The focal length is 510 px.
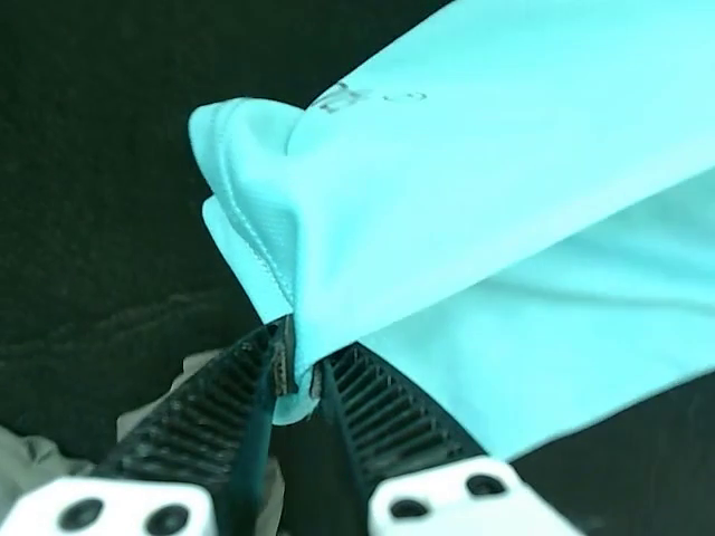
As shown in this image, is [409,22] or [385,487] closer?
[385,487]

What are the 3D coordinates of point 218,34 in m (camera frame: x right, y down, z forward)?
(-0.042, -0.075, 0.169)

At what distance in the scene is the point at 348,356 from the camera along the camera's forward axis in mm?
115

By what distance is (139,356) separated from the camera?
8.27 inches

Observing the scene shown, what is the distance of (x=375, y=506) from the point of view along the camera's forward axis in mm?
74

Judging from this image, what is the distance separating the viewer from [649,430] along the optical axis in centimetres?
21.4

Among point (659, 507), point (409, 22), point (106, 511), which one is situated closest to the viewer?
point (106, 511)

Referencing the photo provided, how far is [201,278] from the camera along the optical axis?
19.8cm

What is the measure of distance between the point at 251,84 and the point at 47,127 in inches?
3.01

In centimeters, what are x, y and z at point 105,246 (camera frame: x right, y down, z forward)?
(-9.2, -0.6, 19.6)

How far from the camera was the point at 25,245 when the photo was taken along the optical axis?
197 mm

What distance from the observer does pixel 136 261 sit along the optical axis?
19.7cm

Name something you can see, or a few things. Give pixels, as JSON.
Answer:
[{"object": "teal shirt", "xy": [503, 223]}]

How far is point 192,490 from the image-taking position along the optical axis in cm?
7.4

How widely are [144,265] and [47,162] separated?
5.0cm

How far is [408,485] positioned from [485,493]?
0.040ft

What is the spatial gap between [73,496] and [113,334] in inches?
5.77

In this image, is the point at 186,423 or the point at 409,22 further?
the point at 409,22
